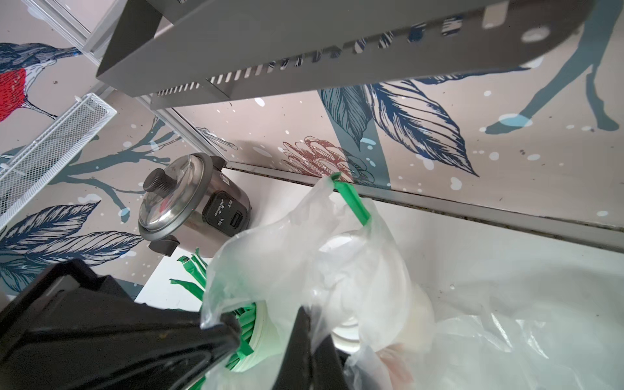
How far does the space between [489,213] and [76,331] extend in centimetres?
47.1

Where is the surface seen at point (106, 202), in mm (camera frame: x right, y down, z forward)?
(-571, 25, 611)

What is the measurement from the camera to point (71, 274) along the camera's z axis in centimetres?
12.6

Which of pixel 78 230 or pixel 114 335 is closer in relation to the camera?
pixel 114 335

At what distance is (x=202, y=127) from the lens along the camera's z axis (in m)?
0.69

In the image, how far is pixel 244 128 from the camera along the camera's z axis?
57.3 cm

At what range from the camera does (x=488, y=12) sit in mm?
84

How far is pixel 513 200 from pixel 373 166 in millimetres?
221

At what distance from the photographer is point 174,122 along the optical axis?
0.69 metres

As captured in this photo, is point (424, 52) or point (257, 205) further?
point (257, 205)

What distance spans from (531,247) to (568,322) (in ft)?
0.28

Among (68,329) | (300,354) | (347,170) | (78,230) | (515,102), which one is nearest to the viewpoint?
(300,354)

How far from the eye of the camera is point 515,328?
270 millimetres

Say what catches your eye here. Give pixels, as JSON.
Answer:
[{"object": "green straw", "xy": [353, 202]}]

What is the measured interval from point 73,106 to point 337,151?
615 millimetres

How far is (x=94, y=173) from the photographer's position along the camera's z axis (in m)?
0.58

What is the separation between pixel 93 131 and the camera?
0.50m

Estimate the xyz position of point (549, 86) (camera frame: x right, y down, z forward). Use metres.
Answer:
(0.232, -0.096, 0.212)
